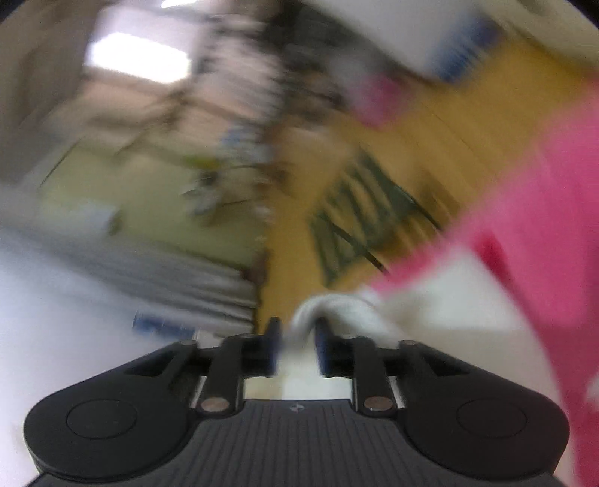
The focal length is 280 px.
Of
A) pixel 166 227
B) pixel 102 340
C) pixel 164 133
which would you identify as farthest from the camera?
pixel 164 133

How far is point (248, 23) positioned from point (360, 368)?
8.421 feet

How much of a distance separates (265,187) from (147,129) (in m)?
1.13

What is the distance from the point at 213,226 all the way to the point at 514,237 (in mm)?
1799

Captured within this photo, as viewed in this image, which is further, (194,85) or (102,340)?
(194,85)

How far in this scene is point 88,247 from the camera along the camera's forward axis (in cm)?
125.9

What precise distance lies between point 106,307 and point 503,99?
2.08m

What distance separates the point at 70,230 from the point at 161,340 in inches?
34.88

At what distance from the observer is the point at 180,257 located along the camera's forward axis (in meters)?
1.55

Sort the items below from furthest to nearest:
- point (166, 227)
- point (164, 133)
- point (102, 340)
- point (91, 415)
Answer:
1. point (164, 133)
2. point (166, 227)
3. point (102, 340)
4. point (91, 415)

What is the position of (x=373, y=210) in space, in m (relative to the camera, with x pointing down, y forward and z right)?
(-0.109, 0.604, 0.170)

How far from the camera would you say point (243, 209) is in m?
1.98

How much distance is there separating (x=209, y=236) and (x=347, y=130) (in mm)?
1064

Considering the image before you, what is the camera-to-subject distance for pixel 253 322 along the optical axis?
1.62 meters

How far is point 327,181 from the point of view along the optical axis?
141.6 cm

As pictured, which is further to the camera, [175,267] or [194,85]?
[194,85]

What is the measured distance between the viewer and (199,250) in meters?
1.67

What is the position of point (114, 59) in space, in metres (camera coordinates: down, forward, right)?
(-1.922, 1.726, -1.760)

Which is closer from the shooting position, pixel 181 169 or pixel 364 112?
pixel 364 112

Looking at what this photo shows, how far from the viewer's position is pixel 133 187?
1.61m

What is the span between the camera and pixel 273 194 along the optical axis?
2.06m

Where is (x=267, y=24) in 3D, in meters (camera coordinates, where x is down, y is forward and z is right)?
(-1.053, 0.920, -0.136)

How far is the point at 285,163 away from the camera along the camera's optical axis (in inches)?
79.27
